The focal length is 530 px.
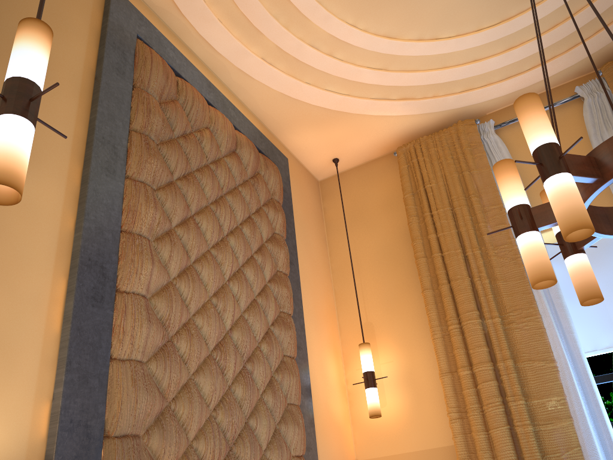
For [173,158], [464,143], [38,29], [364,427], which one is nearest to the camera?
[38,29]

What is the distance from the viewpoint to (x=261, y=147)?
4.01m

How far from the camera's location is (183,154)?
294cm

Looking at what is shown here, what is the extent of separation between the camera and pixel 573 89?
4178 mm

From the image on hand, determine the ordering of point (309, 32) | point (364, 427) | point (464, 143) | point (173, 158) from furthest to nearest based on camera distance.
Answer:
1. point (464, 143)
2. point (364, 427)
3. point (309, 32)
4. point (173, 158)

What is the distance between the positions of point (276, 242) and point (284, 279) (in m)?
0.26

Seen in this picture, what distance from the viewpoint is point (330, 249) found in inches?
186

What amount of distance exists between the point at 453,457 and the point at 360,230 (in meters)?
1.95

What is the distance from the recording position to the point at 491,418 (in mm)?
3346

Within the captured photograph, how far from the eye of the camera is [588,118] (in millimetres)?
3938

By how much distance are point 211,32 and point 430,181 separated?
2.00 metres

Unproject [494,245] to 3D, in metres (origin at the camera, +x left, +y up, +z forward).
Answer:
(-1.36, -0.03, 3.84)

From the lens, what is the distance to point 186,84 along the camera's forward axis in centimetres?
321

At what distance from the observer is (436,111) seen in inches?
171

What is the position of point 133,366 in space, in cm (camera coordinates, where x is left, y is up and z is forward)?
(69, -50, 213)

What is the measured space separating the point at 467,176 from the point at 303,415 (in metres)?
2.19

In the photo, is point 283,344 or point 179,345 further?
point 283,344

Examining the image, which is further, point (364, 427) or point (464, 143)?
point (464, 143)

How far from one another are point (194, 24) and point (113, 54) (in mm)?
849

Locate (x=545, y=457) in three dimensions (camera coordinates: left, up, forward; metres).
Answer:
(-1.44, -1.30, 3.19)

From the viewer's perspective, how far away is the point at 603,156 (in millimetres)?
1717

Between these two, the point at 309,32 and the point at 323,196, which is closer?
the point at 309,32

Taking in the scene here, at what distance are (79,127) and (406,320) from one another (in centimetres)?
272
